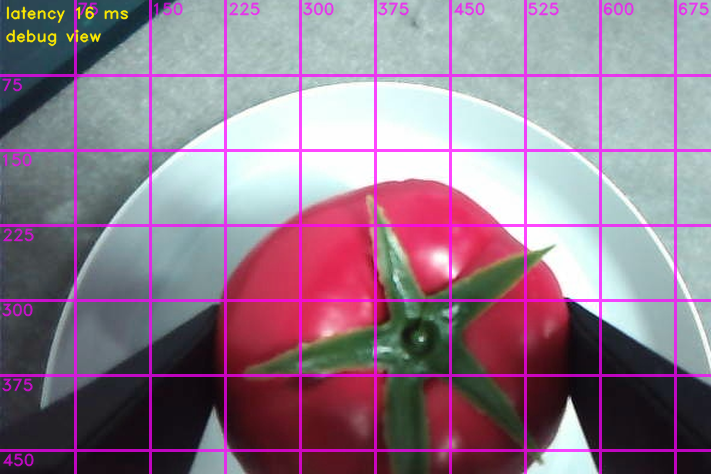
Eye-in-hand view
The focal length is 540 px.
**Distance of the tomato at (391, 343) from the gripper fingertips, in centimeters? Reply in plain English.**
My estimate: 2.5 cm.

